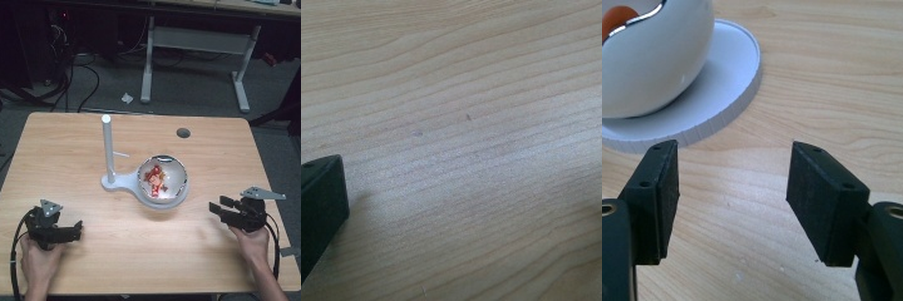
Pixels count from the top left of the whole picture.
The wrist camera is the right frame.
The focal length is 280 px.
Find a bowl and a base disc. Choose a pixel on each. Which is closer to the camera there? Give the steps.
Bowl: pixel (633, 63), depth: about 15.1 cm
Base disc: pixel (726, 82), depth: about 21.7 cm
Comparison: 15.1 < 21.7
Closer: bowl
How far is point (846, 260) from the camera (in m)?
0.078
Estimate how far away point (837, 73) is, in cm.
21.6
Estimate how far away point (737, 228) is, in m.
0.158
